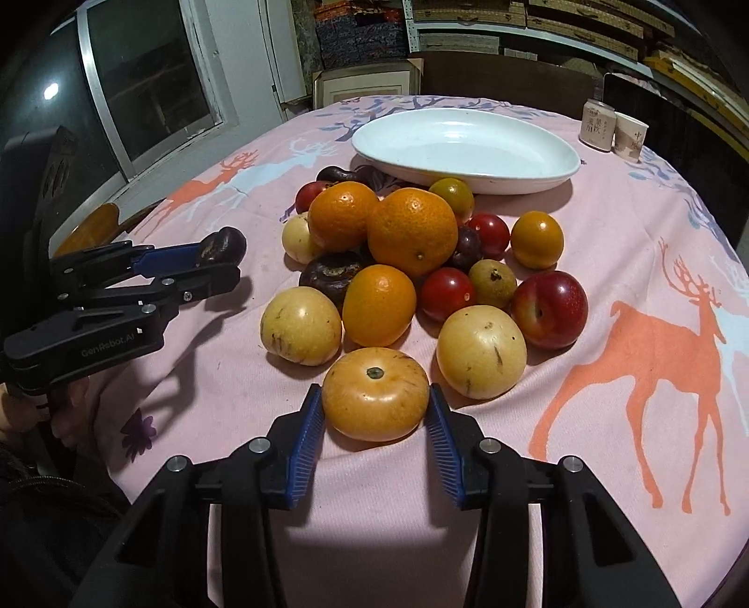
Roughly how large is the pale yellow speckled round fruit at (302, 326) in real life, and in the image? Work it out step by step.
Real size: about 3.6 cm
Endpoints: (288, 360), (318, 290)
Apparent size = sqrt((318 - 288)^2 + (360 - 290)^2) = 76 px
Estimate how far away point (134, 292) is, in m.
0.096
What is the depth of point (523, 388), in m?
0.119
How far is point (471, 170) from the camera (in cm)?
25.6
